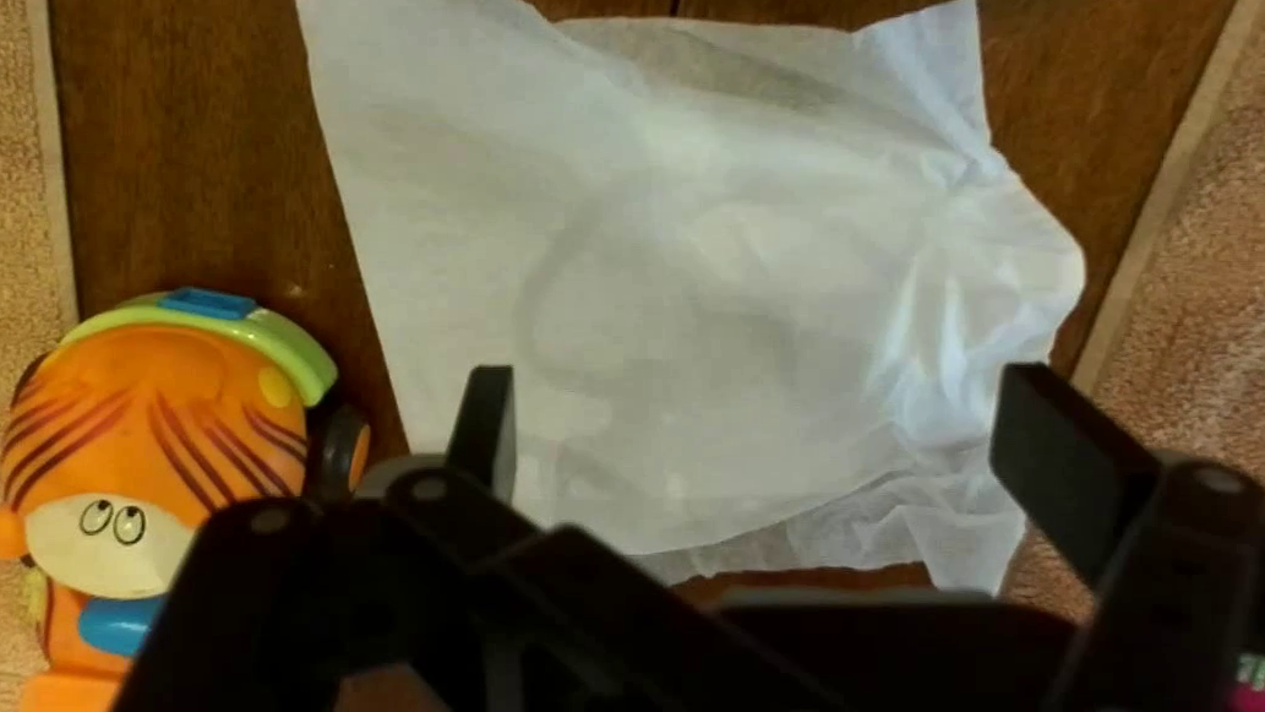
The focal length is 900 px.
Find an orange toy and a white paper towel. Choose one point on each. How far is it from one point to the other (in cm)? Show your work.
Orange toy: pixel (157, 425), depth ≈ 22.8 cm
White paper towel: pixel (690, 213), depth ≈ 24.8 cm
Gap across the image ≈ 14.8 cm
Depth gap = 24.8 - 22.8 = 2.0 cm
Straight-line distance = √(gap across the image² + depth gap²) = √(14.8² + 2.0²) = 14.9 cm
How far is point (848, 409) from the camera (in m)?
0.256
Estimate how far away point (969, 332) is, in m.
0.243
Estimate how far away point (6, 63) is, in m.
0.249
